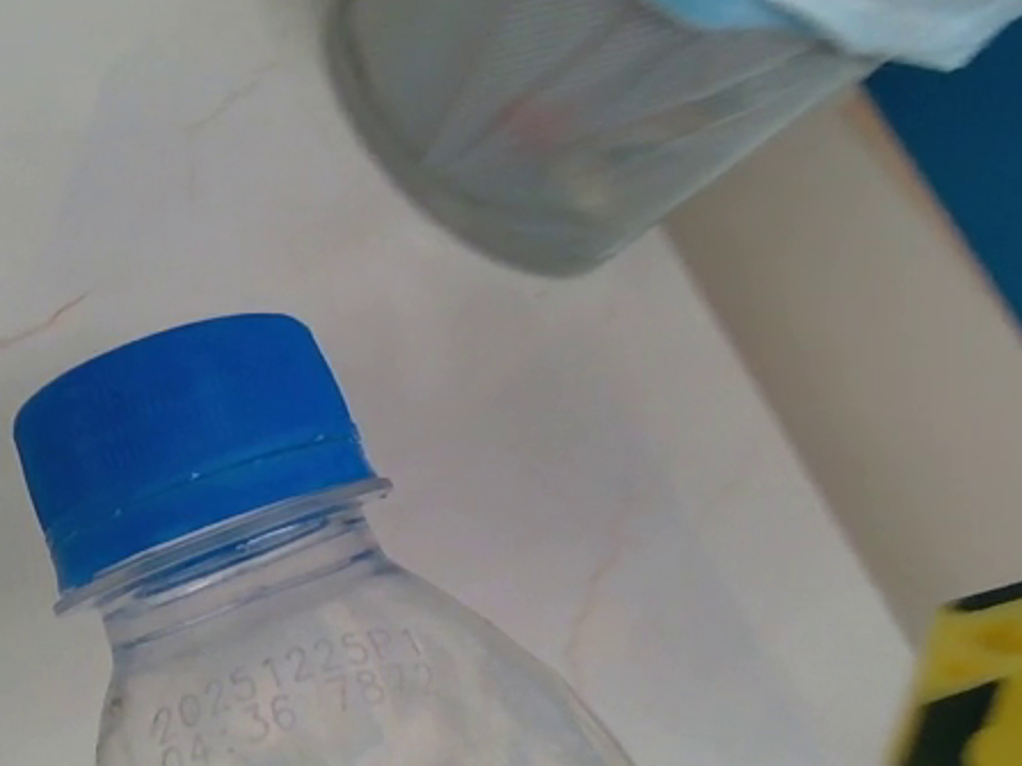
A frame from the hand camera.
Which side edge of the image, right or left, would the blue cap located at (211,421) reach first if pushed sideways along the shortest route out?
left

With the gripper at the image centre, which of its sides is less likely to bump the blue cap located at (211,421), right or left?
right

